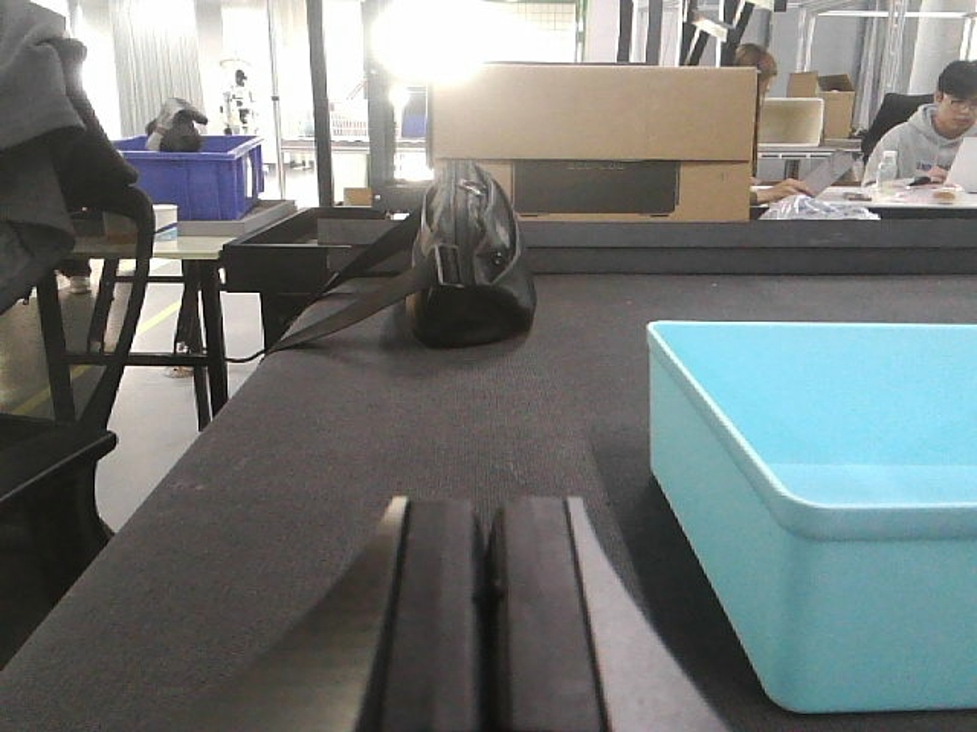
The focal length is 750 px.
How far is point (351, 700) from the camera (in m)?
0.071
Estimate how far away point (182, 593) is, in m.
0.389
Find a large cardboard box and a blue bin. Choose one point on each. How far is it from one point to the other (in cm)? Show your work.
Large cardboard box: pixel (626, 128), depth ≈ 109.3 cm
Blue bin: pixel (815, 443), depth ≈ 51.6 cm
Difference in the image plane ≈ 37.1 cm
Depth difference = 109.3 - 51.6 = 57.7 cm
Straight-line distance = sqrt(difference in the image plane^2 + depth difference^2) = sqrt(37.1^2 + 57.7^2) = 68.6 cm
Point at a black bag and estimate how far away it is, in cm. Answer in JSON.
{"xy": [466, 285], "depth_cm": 80.1}
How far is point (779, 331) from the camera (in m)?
0.502
